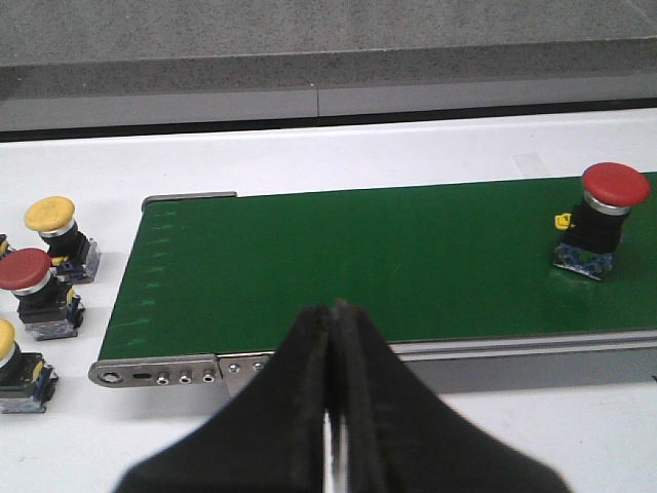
What distance is pixel [267, 267] from the camera at?
A) 36.9 cm
B) 26.1 cm
Answer:
A)
Pixel [37, 242] vs pixel [216, 277]: is the first one nearer the camera?
A) Yes
B) No
Answer:
B)
Please identify which of pixel [73, 325] and pixel [480, 69] is nearest the camera.
A) pixel [480, 69]
B) pixel [73, 325]
Answer:
B)
If you stretched a string from pixel [480, 69] straight to pixel [216, 277], how long would it be?
A) 99.3 cm
B) 38.4 cm
C) 61.8 cm
Answer:
B)
How far is pixel [267, 267] from pixel [351, 423]?
A) 7.1 cm
B) 14.6 cm
C) 29.9 cm
D) 3.5 cm
Answer:
C)
